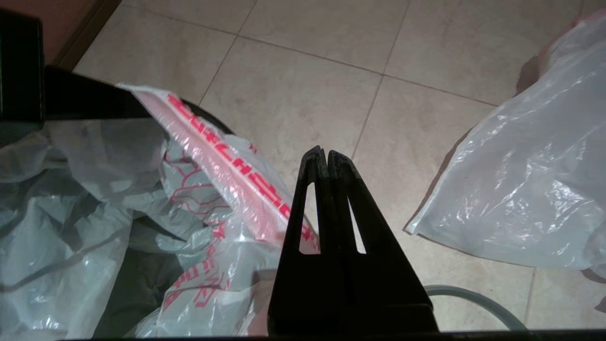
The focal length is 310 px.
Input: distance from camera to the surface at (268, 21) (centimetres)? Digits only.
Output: 63
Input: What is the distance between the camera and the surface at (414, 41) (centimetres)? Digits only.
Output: 58
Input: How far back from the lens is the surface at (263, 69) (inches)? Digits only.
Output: 23
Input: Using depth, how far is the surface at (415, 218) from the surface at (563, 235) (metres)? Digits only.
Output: 0.18
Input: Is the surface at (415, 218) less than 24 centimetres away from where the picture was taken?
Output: no
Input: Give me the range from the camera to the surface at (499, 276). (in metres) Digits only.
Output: 0.44
